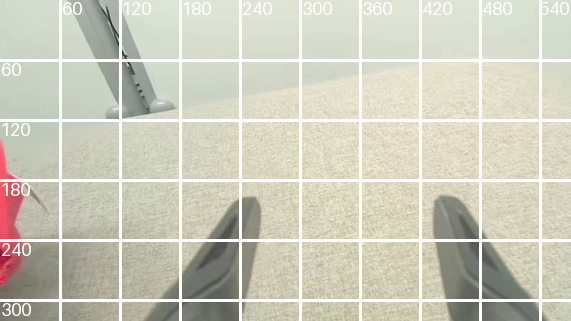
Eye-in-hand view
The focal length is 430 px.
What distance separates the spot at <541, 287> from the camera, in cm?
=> 19.4
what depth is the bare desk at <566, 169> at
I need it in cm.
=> 25.9
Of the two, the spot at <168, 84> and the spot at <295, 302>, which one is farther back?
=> spot at <168, 84>
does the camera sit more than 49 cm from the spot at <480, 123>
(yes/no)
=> No.
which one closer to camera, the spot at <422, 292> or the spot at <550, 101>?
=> spot at <422, 292>
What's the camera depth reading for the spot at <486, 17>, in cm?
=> 70.6
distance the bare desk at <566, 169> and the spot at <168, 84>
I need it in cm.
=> 63.7
